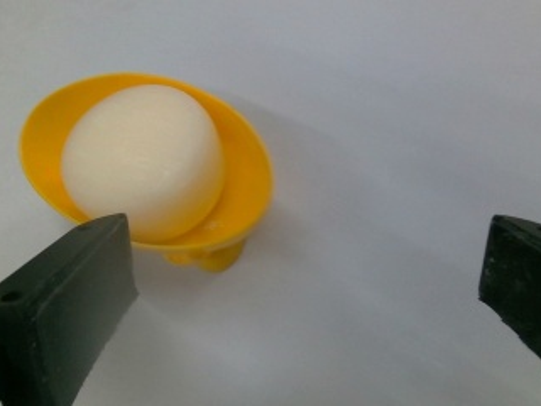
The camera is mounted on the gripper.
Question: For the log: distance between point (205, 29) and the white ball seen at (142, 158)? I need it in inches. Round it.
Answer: 6 in

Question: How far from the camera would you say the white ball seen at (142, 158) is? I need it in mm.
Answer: 139 mm

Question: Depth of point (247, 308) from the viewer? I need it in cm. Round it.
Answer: 17 cm

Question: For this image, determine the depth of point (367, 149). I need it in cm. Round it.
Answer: 20 cm

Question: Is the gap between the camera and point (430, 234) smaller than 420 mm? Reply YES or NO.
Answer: YES

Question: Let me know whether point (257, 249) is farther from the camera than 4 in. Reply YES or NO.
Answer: YES

